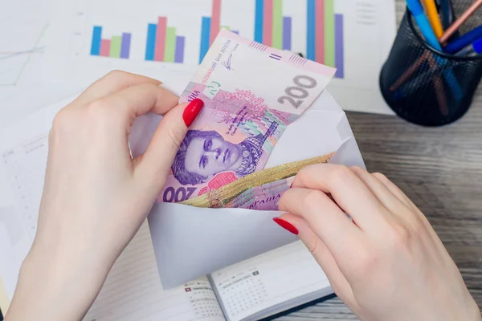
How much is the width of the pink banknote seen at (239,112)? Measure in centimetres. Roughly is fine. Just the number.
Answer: 7
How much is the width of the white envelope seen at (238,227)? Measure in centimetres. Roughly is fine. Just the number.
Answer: 15
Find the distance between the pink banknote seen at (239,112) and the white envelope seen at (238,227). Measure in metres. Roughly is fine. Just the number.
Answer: 0.07
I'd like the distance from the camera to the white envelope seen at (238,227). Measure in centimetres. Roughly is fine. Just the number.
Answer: 43
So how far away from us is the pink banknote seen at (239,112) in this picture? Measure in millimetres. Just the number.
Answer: 445
